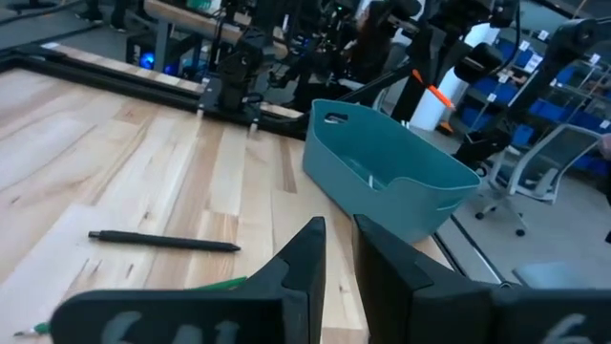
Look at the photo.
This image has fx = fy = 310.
Q1. You're trying to reach the green pencil located at <41, 328>. Move left or right?
A1. Left

Q2. Left or right of the gripper: the black pen located at <105, 235>?
A2. Left

Q3. How far does the hand need to go straight ahead to be even with the black pen located at <105, 235> in cm?
A3. 16.3 centimetres

Q4. How far ahead, along the approach direction, is the green pencil located at <41, 328> from the gripper fingers in cm?
A4. 7.1 centimetres

Q5. My camera shows the black pen located at <105, 235>; should I move up or down in this frame to point straight at it?
A5. Down

